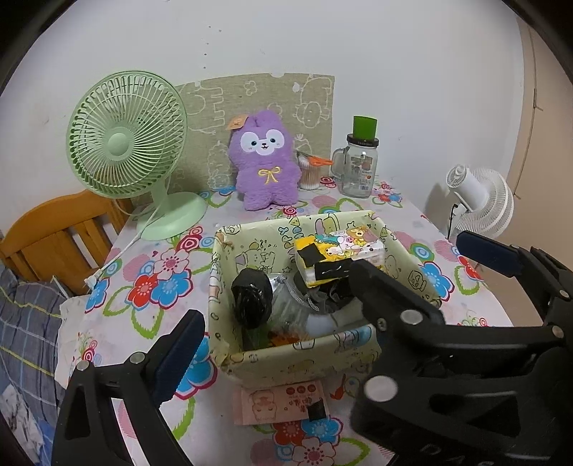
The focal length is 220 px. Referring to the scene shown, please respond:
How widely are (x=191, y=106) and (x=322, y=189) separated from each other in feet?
1.24

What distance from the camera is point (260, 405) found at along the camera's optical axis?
17.4 cm

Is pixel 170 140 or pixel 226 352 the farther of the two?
pixel 170 140

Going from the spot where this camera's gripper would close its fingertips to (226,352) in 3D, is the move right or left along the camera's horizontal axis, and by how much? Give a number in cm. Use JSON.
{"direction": "left", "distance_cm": 4.2}

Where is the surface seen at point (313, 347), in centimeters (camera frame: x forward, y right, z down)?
(13.6, 1.6, 6.4)

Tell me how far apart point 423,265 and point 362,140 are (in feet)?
0.91

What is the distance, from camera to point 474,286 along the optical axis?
0.28 metres

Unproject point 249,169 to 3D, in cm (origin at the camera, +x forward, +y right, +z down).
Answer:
(41.3, -7.9, -16.2)

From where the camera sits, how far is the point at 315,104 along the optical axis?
44.8cm

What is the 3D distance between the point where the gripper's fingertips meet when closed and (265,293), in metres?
0.05

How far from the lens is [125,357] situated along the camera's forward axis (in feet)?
0.67

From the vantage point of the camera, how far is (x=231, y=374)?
129mm

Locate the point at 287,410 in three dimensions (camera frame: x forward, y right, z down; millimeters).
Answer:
(170, -1, 153)

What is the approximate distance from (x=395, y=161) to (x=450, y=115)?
0.31 m

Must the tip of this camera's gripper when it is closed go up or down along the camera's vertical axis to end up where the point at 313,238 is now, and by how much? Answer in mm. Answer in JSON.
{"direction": "up", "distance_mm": 46}

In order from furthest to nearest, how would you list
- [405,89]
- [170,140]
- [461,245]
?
[405,89]
[170,140]
[461,245]

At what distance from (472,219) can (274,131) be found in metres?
0.68

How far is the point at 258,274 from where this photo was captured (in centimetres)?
18.9

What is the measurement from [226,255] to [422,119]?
0.70m

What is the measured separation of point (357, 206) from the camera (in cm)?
45.9

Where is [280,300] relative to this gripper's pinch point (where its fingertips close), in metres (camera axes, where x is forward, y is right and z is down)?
(0.091, -0.008, 0.016)

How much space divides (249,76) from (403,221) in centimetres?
46.7

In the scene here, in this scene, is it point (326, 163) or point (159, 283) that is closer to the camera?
point (159, 283)

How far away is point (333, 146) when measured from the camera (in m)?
0.53

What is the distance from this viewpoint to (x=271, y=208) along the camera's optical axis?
1.492 feet

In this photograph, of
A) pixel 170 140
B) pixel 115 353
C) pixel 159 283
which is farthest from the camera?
pixel 159 283

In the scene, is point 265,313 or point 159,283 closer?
point 265,313
